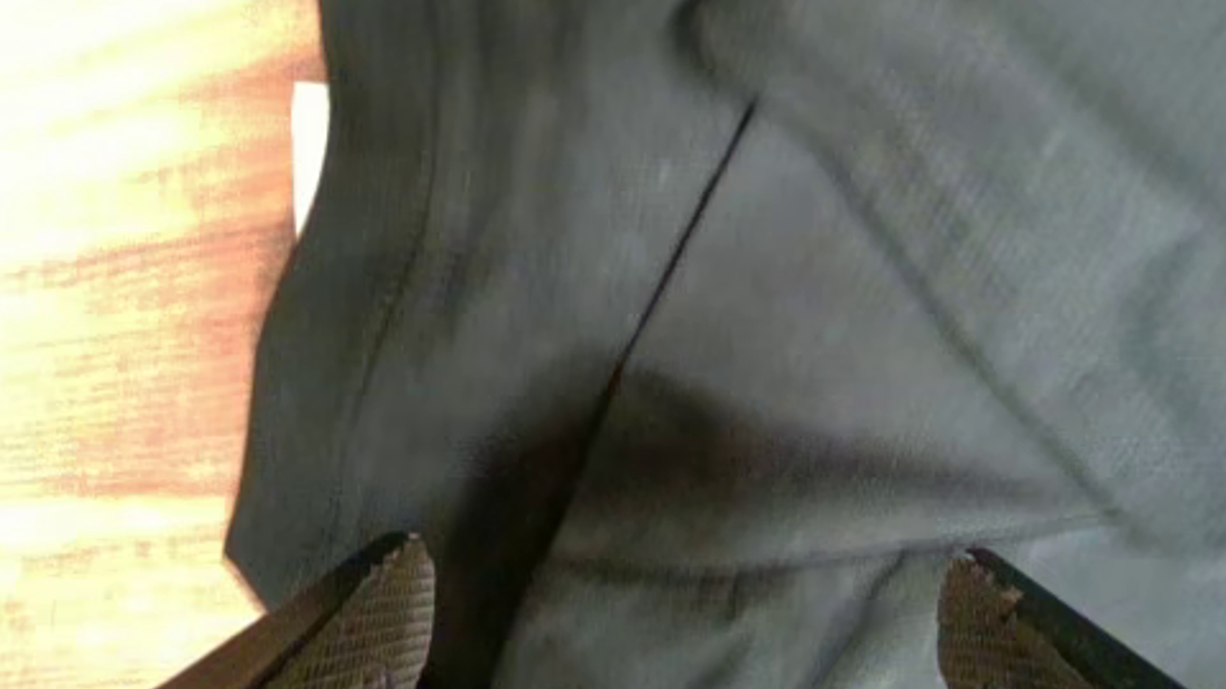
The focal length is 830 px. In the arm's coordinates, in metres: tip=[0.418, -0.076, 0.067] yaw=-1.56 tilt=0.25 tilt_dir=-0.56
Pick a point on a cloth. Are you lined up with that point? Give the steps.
Cloth: pixel (908, 223)
Spot straight below the gripper: (637, 366)
Error right in the picture ~ 0.054 m
Error up in the picture ~ 0.027 m
Picture right, in the arm's axes = (cos(yaw), sin(yaw)) = (cos(-1.56), sin(-1.56)) = (0.011, -1.000)
Picture up, in the arm's axes = (-sin(yaw), cos(yaw)) = (1.000, 0.011)
Move = error right * picture right + error up * picture up = 0.054 * (0.011, -1.000) + 0.027 * (1.000, 0.011) = (0.028, -0.054) m
Target = tip + move = (0.418, -0.076) + (0.028, -0.054) = (0.446, -0.130) m
Distance to move = sqrt(0.028**2 + (-0.054)**2) = 0.061 m
Lined up (within 0.02 m)? 0.061 >= 0.02, so no
